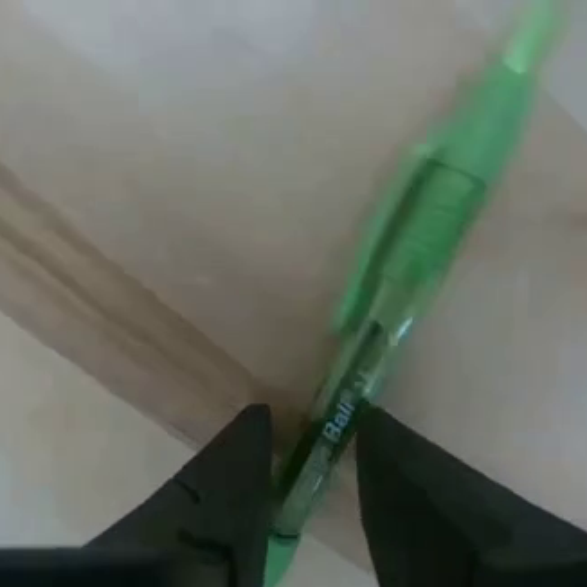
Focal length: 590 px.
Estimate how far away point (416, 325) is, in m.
0.097
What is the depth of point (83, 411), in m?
0.098
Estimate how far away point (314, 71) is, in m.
0.087
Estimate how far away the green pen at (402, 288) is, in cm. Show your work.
Physical size: about 1.3 cm
Endpoints: (357, 264), (427, 302)
Apparent size = sqrt((427 - 357)^2 + (302 - 264)^2) = 80 px
Depth = focal length * physical size / apparent size = 590 * 1.3 / 80 = 9.6 cm
